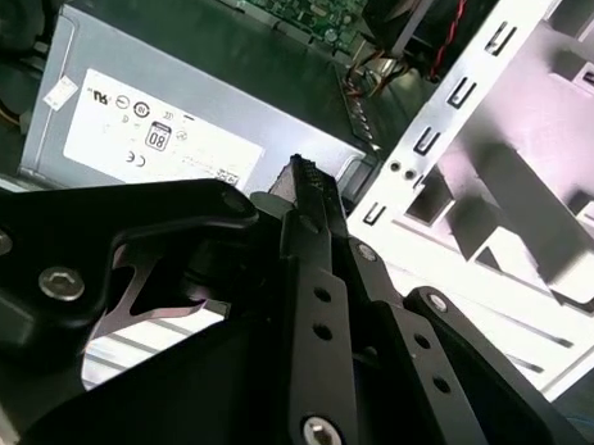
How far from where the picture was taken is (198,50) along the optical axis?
21.6cm

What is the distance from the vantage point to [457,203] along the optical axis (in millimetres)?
407

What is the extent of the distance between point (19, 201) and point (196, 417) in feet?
0.154

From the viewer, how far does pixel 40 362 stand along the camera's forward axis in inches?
2.74

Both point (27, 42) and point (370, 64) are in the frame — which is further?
point (27, 42)

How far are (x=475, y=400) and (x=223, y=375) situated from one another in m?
0.054

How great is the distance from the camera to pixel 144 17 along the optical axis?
0.712 ft

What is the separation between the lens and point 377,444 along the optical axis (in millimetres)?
77

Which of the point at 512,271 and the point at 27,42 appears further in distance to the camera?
the point at 512,271

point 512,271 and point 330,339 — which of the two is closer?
point 330,339

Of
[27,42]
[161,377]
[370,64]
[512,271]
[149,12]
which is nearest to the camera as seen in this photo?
[161,377]

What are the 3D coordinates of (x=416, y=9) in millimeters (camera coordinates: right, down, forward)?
(43, -78, 187)

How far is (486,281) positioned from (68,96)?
377mm

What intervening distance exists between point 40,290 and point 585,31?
0.331 meters

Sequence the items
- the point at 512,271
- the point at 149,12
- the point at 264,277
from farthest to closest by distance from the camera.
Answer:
the point at 512,271
the point at 149,12
the point at 264,277

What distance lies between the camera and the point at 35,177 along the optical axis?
22.1 centimetres

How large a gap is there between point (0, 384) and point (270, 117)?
0.525 ft

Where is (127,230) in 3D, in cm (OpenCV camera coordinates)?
(-3.0, 0.1, 8.9)

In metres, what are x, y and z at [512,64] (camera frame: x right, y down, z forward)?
(0.145, -0.107, 0.350)

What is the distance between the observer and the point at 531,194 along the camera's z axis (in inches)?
12.98

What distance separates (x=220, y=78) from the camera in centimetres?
20.1

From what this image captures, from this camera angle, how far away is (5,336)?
0.222 feet

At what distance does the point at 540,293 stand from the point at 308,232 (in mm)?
411
